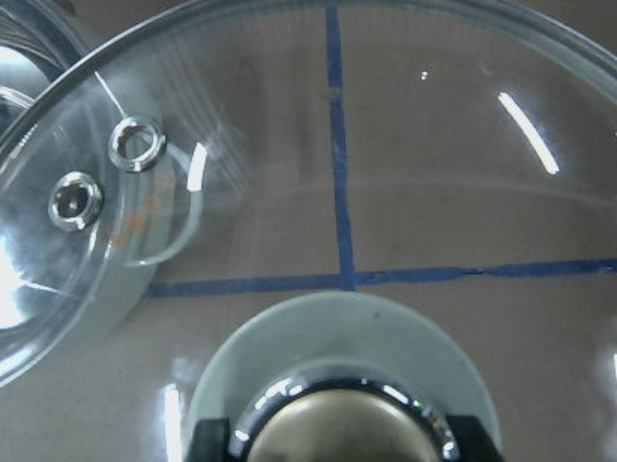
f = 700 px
The point at (206, 287) is more remote from the camera than the point at (180, 33) by 0.198 m.
The nearer to the camera, of the point at (601, 75) and the point at (334, 441), is the point at (334, 441).
For the point at (156, 135) versus the point at (536, 290), closer to the camera is the point at (156, 135).
The point at (586, 96) sits 0.204 m from the camera.
The straight-line distance between the point at (206, 287) and the point at (536, 290) is 0.227 m.
Measured in 3D, the distance from the point at (334, 441) to the point at (601, 75) is 0.131 m.
